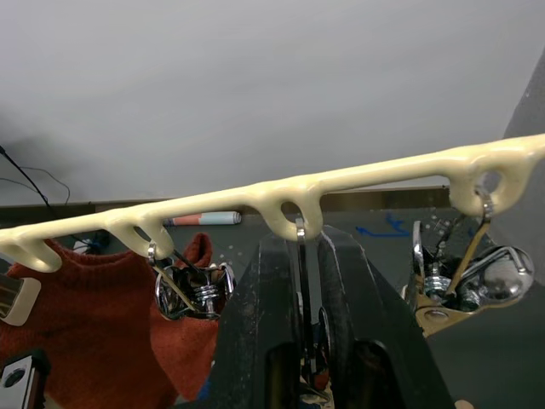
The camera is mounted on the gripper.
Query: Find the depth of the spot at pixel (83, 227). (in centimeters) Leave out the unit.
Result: 9.2
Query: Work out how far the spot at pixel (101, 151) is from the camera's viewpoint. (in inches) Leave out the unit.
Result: 37.8
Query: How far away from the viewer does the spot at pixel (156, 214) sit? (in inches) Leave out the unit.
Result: 3.3
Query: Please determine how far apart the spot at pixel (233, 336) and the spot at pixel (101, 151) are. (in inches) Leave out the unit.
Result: 40.8
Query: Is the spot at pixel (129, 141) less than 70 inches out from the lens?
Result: yep
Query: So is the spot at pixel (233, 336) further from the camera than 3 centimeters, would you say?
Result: yep
